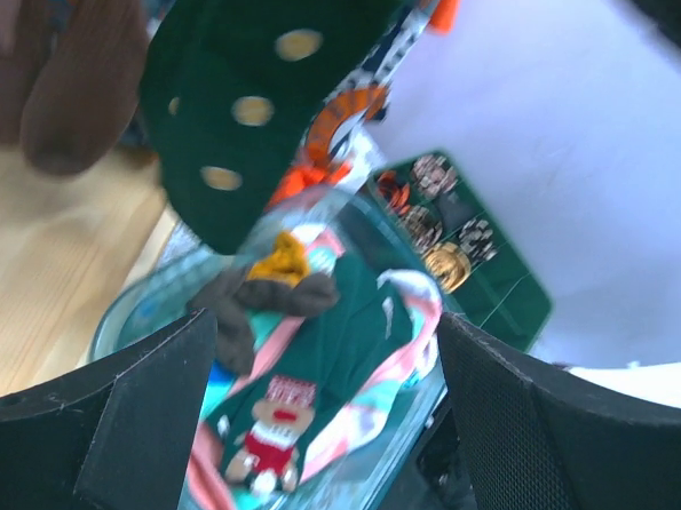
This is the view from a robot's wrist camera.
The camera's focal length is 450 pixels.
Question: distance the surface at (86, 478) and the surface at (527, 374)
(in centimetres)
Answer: 8.2 centimetres.

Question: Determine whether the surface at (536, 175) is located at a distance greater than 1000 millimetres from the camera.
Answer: No.

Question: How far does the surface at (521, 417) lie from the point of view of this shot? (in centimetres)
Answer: 8.5 centimetres.

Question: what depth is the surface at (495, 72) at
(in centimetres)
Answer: 66.4 centimetres.

